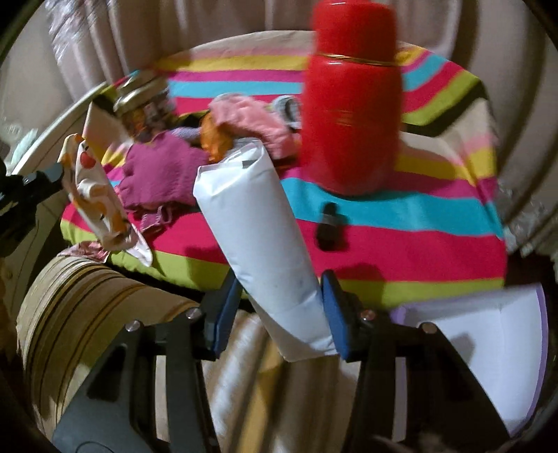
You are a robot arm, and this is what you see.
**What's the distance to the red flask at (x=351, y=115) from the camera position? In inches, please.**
7.1 in

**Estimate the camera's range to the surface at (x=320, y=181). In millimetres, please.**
262 mm

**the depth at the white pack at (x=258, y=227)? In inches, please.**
3.4 in

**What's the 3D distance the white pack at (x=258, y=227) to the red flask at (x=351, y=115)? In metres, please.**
0.156 m

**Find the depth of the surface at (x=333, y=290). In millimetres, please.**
93 mm

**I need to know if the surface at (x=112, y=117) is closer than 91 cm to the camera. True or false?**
true

